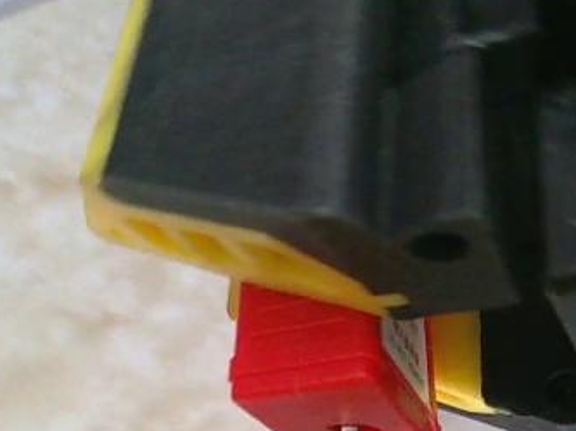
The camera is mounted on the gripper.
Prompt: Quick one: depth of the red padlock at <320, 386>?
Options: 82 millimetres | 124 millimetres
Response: 82 millimetres

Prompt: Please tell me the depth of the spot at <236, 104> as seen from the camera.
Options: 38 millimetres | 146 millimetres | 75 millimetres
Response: 75 millimetres

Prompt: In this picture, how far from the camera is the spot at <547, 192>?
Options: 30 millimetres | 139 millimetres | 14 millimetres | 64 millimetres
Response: 64 millimetres

